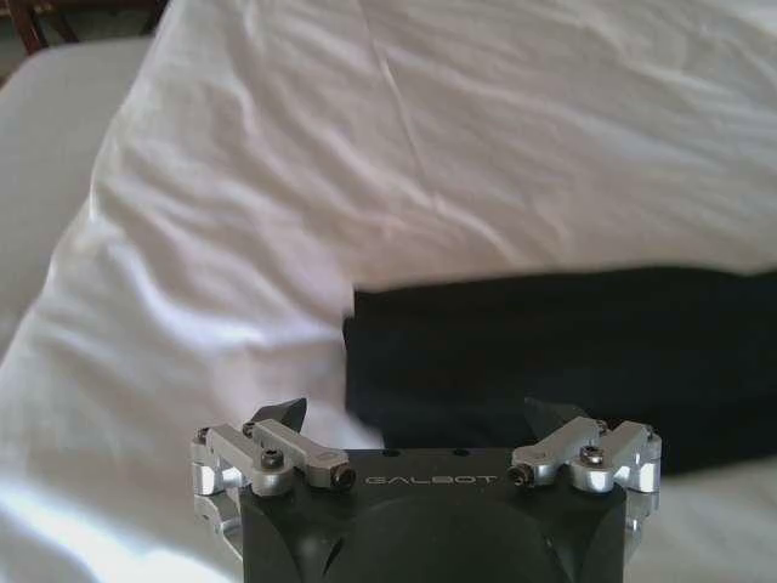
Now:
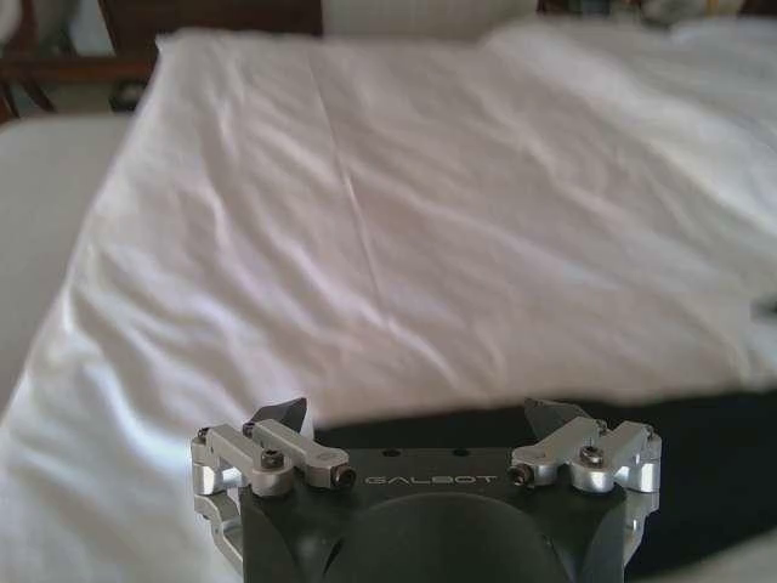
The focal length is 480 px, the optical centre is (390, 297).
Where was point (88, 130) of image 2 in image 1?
[115, 53]
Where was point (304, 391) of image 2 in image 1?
[340, 268]
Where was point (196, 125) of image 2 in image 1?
[220, 25]
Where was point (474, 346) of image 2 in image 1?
[534, 223]
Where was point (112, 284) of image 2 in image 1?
[136, 174]
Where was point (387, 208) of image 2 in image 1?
[430, 90]
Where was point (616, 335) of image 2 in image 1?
[703, 209]
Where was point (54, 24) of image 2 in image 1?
out of view
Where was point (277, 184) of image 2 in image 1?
[308, 73]
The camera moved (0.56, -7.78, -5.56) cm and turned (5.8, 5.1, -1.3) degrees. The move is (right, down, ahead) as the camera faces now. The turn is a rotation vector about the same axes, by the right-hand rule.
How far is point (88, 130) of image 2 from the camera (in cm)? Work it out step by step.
Same point in image 1: (115, 53)
Lens distortion: small
With the camera's turn undone = (115, 53) rotated by (-5.8, -5.1, 1.3) degrees = (75, 93)
Disparity in y = 93 − 130 = -37 px
Pixels from centre = 93 − 297 = -204 px
Depth = (focal length × move down − pixels from centre × move ahead) / disparity = (480 × (-7.78) − (-204) × (-5.56)) / (-37) = (-3734.4 − 1134.24) / (-37) = -4868.64 / (-37) = 131.6 cm
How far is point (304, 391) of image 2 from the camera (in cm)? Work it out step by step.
Same point in image 1: (340, 268)
Lens distortion: small
With the camera's turn undone = (340, 268) rotated by (-5.8, -5.1, 1.3) degrees = (296, 315)
Disparity in y = 315 − 391 = -76 px
Pixels from centre = 315 − 297 = 18 px
Depth = (focal length × move down − pixels from centre × move ahead) / disparity = (480 × (-7.78) − 18 × (-5.56)) / (-76) = (-3734.4 − (-100.08)) / (-76) = -3634.32 / (-76) = 47.8 cm
